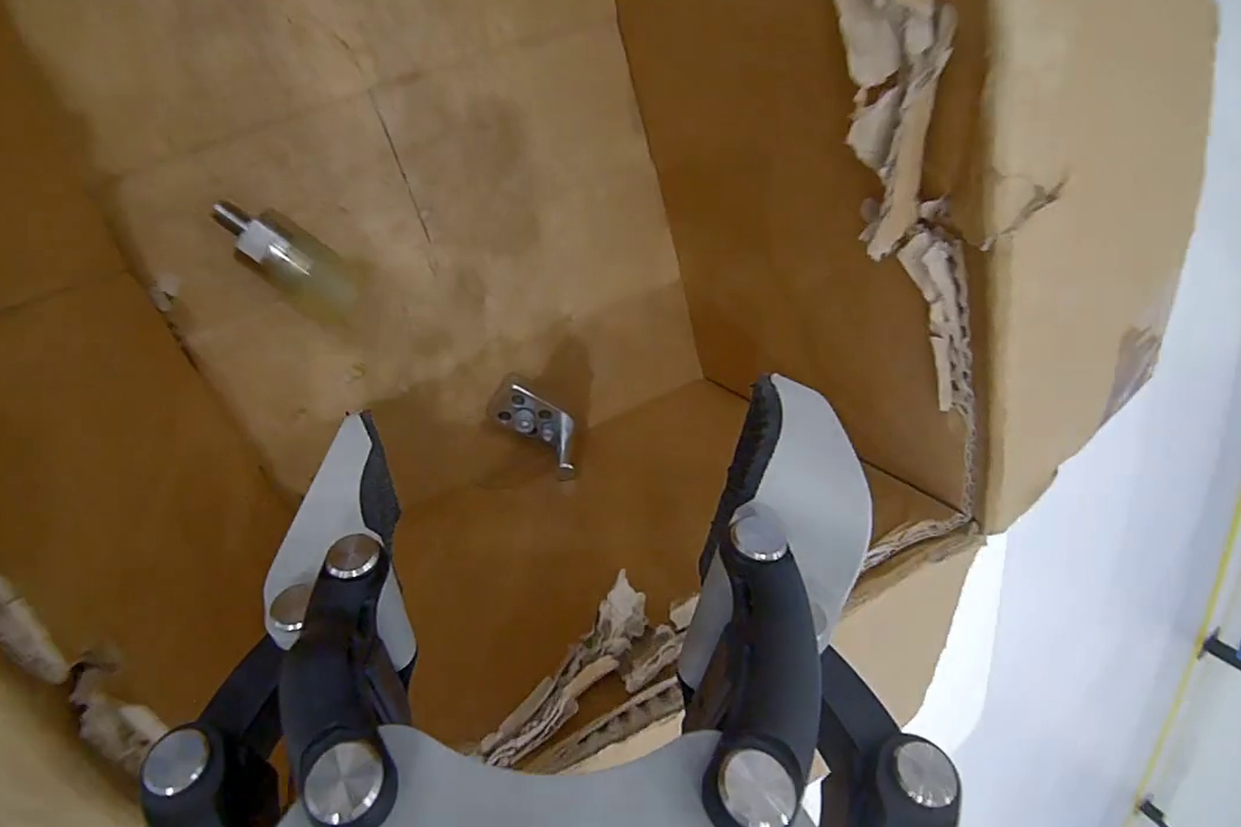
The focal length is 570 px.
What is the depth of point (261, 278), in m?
0.227
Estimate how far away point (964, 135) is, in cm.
13.0
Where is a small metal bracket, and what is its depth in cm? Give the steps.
Pixel: (516, 407)
Opposite edges: (497, 389), (572, 452)
Apparent size = √((572 − 497)² + (452 − 389)²) = 98 px
Real size ≈ 4.6 cm
Depth = focal length × real size ÷ apparent size = 570 × 4.6 ÷ 98 = 26.8 cm
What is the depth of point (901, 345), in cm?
17.4
